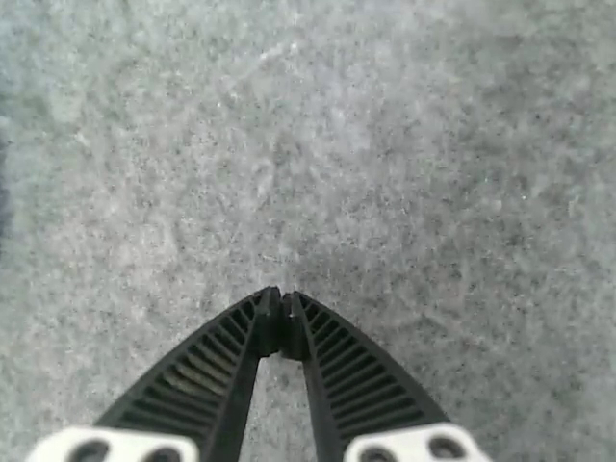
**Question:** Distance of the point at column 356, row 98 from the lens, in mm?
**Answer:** Approx. 146mm

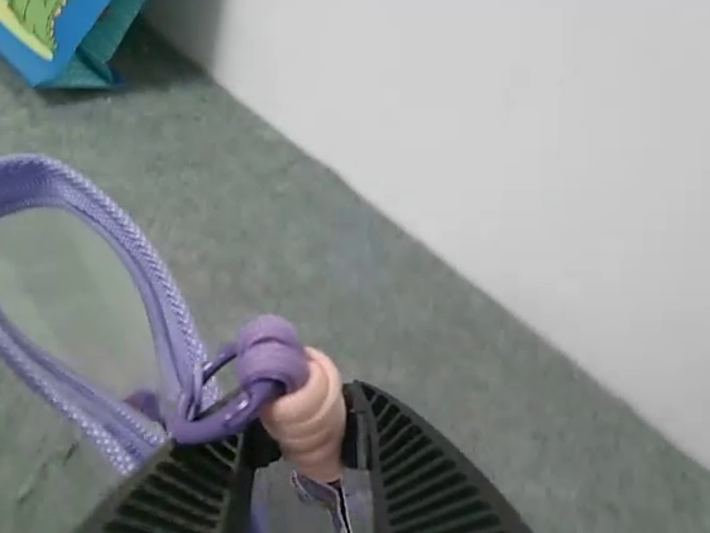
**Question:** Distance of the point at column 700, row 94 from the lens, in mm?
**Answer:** Approx. 348mm

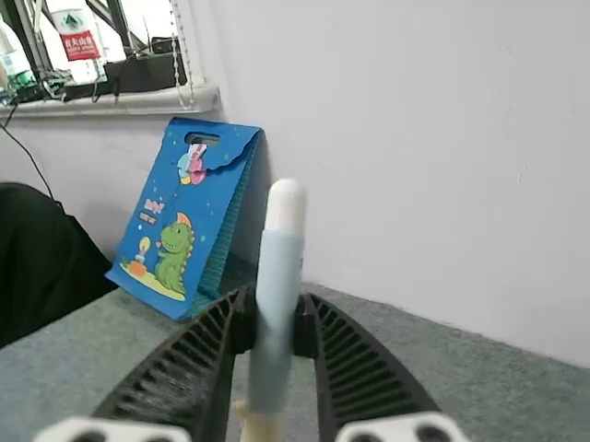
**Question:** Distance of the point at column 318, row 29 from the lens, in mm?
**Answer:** Approx. 443mm

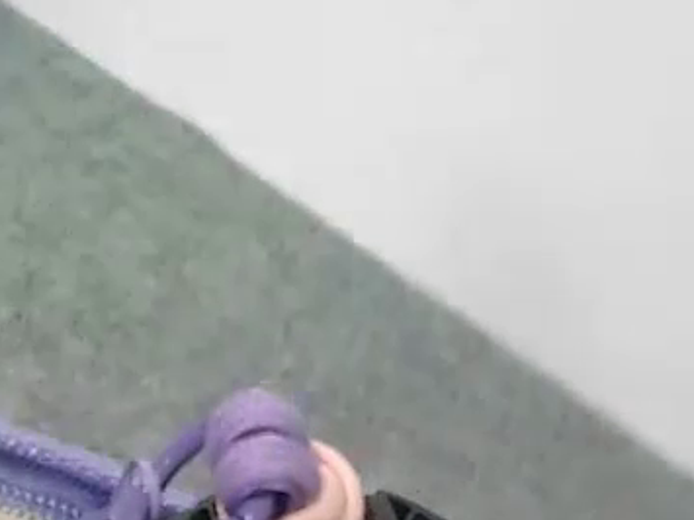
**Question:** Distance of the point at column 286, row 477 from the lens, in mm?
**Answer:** Approx. 105mm

